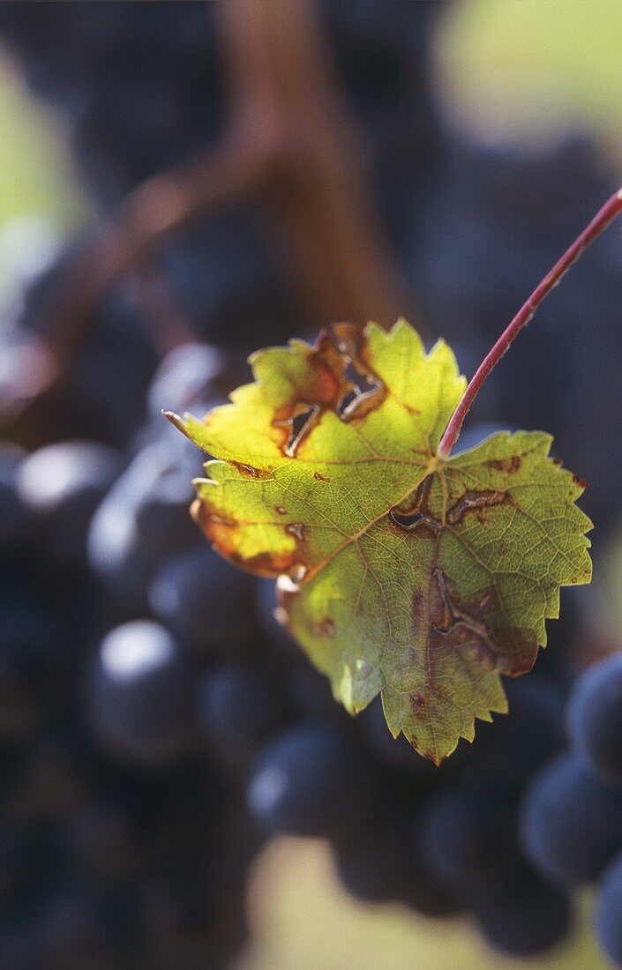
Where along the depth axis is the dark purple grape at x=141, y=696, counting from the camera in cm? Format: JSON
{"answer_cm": 14.3}

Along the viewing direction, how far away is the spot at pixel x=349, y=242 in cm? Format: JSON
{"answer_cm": 17.4}

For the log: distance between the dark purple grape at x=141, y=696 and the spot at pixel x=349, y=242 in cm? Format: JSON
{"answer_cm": 6.2}

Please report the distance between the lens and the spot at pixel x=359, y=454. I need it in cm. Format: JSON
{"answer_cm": 9.2}

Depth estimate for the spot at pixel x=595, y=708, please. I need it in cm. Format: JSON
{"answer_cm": 11.6}

